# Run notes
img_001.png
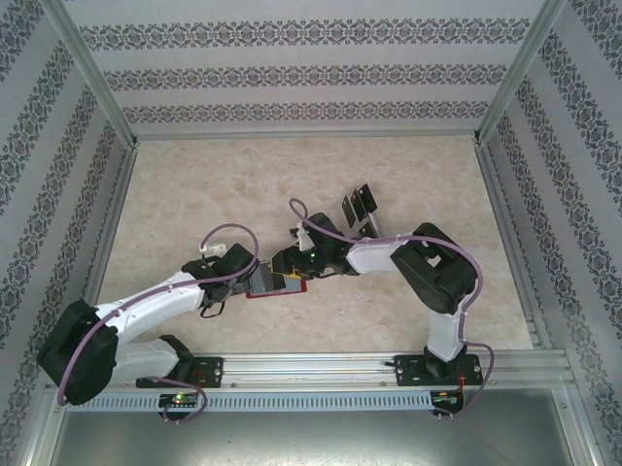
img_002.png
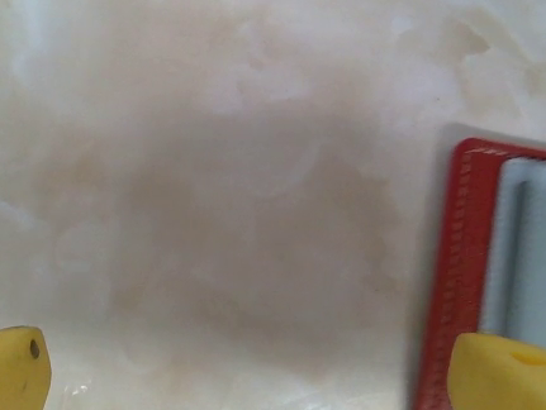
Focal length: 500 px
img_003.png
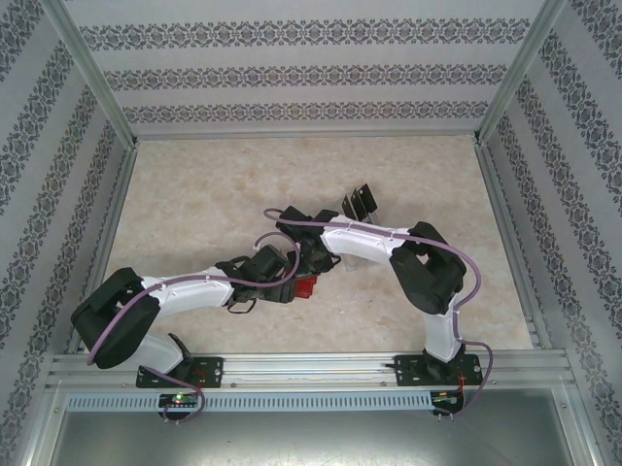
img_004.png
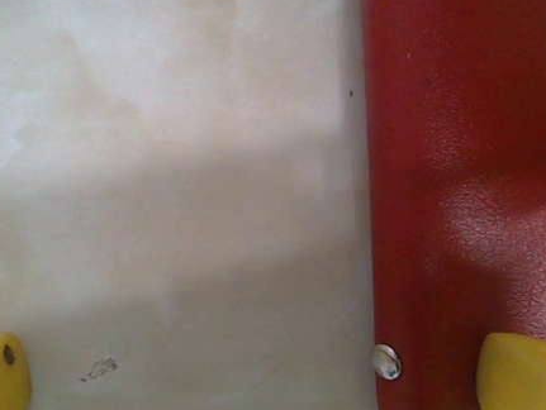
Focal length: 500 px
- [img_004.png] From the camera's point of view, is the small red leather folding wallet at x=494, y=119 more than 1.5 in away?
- yes
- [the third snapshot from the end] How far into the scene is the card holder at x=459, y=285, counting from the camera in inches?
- approx. 5.3 in
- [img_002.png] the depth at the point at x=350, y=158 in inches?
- approx. 5.3 in
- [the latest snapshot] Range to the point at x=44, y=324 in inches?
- approx. 3.6 in
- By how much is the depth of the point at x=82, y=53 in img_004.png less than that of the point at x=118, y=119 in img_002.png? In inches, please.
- 1.8 in
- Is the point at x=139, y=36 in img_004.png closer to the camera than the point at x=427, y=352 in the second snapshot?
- yes
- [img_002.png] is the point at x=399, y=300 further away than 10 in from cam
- no
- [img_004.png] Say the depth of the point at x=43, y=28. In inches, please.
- approx. 3.4 in
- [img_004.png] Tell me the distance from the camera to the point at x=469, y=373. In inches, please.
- approx. 3.7 in
